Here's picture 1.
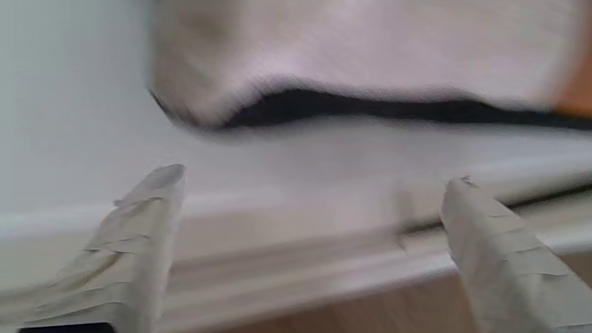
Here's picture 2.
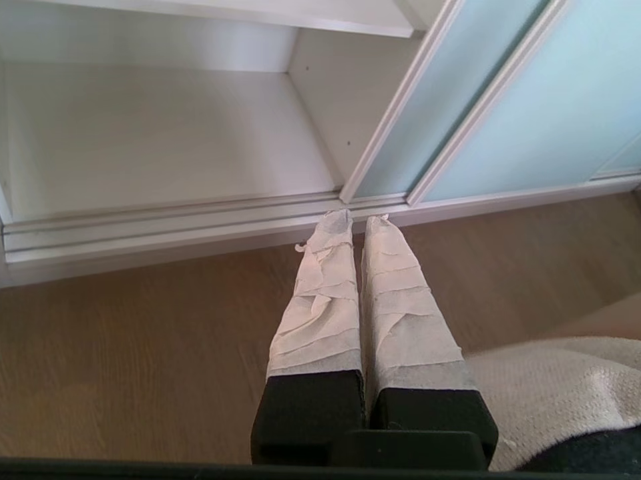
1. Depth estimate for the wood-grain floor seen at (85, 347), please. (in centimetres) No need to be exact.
The wood-grain floor seen at (85, 347) sits about 76 cm away.
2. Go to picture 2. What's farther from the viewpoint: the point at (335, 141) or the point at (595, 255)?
I think the point at (595, 255).
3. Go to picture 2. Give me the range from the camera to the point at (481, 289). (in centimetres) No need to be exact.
112 cm or so.
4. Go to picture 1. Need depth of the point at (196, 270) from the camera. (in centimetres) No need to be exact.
The depth is 63 cm.
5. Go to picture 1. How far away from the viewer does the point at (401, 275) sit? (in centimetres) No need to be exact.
Estimated at 78 cm.
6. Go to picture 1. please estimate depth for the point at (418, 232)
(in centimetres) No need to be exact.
Its depth is about 81 cm.
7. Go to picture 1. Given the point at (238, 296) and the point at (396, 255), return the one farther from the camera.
That's the point at (396, 255).
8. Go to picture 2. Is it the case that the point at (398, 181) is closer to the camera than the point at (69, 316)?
No
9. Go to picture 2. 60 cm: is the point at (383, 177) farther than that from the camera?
Yes
